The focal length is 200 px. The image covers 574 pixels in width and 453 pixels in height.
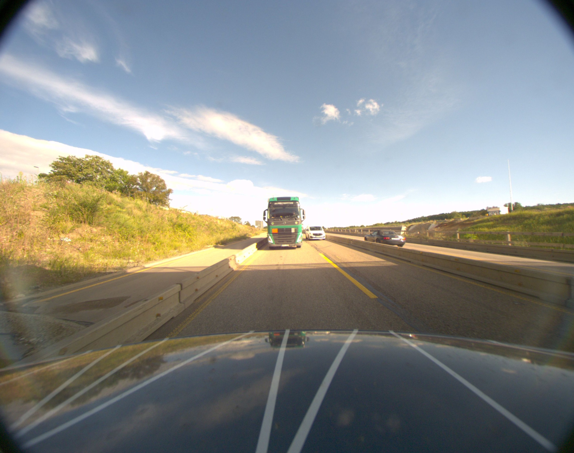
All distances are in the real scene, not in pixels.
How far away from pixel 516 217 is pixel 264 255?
62.2m

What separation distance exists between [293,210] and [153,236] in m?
10.9

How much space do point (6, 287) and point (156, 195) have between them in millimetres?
60724

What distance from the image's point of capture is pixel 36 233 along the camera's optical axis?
33.0 ft

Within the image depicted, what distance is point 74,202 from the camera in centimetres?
1189

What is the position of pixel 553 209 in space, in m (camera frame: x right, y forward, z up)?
(52.27, 39.68, 3.83)

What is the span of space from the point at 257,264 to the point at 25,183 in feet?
56.1

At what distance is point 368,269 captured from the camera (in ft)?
24.4

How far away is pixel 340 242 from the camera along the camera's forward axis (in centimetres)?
1862

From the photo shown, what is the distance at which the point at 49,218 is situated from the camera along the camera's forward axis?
11.0 meters

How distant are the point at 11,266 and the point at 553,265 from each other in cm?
1959

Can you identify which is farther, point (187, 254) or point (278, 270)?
point (187, 254)

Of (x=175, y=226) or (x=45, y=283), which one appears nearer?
(x=45, y=283)

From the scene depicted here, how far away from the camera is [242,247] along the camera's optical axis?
17499 mm

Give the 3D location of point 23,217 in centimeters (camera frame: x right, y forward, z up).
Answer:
(-1323, 1009, 54)

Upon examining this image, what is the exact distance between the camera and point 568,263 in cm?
855

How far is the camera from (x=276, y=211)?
15222 millimetres

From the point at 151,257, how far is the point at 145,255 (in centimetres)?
44

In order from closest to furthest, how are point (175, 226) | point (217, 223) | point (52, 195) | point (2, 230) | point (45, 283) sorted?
point (45, 283) → point (2, 230) → point (52, 195) → point (175, 226) → point (217, 223)

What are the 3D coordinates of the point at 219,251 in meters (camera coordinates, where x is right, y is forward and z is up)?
(-5.18, 15.12, -1.69)

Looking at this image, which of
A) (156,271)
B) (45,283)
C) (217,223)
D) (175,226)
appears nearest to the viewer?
(45,283)

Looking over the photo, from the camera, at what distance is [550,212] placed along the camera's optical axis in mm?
39264

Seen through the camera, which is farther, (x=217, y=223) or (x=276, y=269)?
(x=217, y=223)
